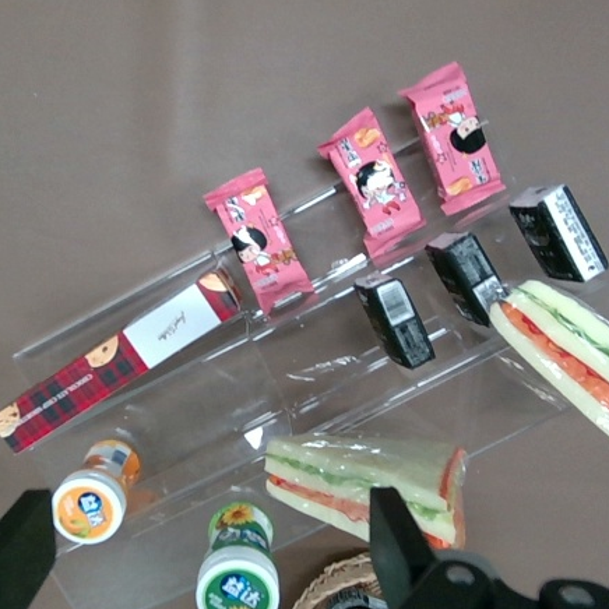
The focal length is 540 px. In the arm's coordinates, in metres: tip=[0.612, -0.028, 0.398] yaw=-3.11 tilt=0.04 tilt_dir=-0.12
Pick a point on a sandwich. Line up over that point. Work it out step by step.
Sandwich: pixel (584, 356)
Where the gripper would land: (257, 312)
Gap right in the picture ≈ 0.219 m
Gap up in the picture ≈ -0.008 m
Picture right, in the arm's axes = (cos(yaw), sin(yaw)) = (cos(-3.11), sin(-3.11)) = (-1.000, -0.032)
Picture up, in the arm's axes = (-sin(yaw), cos(yaw)) = (0.032, -1.000)
Move = gap right × picture right + gap up × picture up = 0.219 × (-1.000, -0.032) + (-0.008) × (0.032, -1.000) = (-0.219, 0.001) m
New position = tip + move = (0.612, -0.028) + (-0.219, 0.001) = (0.393, -0.027) m
Length of the move = √((-0.219)² + 0.001²) = 0.219 m
Lined up already (within 0.02 m)? 0.219 ≥ 0.02, so no
